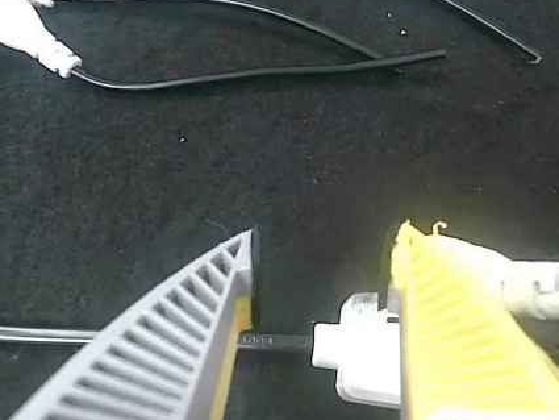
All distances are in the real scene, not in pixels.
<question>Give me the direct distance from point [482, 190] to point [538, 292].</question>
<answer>approximately 10.3 centimetres</answer>
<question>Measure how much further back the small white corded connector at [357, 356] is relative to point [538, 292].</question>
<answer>approximately 6.2 centimetres</answer>
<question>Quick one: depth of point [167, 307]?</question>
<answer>approximately 9.5 centimetres</answer>
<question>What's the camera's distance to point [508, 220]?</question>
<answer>approximately 19.2 centimetres</answer>
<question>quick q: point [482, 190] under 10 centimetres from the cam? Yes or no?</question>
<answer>no</answer>
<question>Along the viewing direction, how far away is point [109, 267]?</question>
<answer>approximately 18.2 centimetres</answer>
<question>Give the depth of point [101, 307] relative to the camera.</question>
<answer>approximately 17.7 centimetres</answer>
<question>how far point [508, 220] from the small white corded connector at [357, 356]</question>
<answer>approximately 7.2 centimetres</answer>
